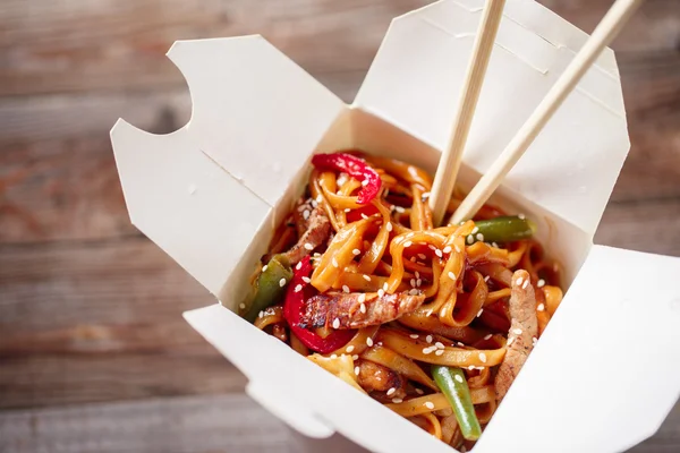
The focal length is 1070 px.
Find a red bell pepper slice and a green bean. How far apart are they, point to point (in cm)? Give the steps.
Red bell pepper slice: pixel (297, 309), depth: about 32.9 cm
Green bean: pixel (458, 399), depth: about 31.7 cm
Difference across the image: about 5.4 cm
Depth difference = 32.9 - 31.7 = 1.2 cm
Straight-line distance = sqrt(difference across the image^2 + depth difference^2) = sqrt(5.4^2 + 1.2^2) = 5.5 cm
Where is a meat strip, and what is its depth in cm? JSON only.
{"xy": [518, 332], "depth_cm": 32.2}
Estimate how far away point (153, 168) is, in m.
0.316
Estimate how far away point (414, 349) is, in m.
0.326
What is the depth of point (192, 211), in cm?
32.0
